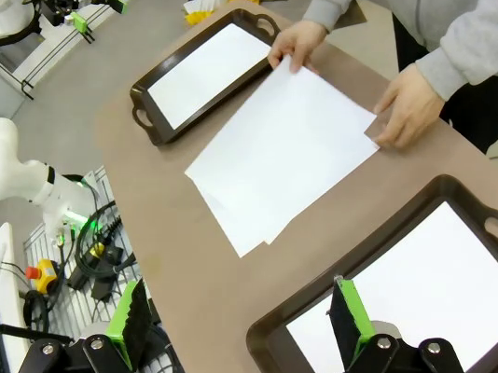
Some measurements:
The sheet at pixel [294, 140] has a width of 327 mm.
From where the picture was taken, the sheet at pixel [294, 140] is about 602 mm away.
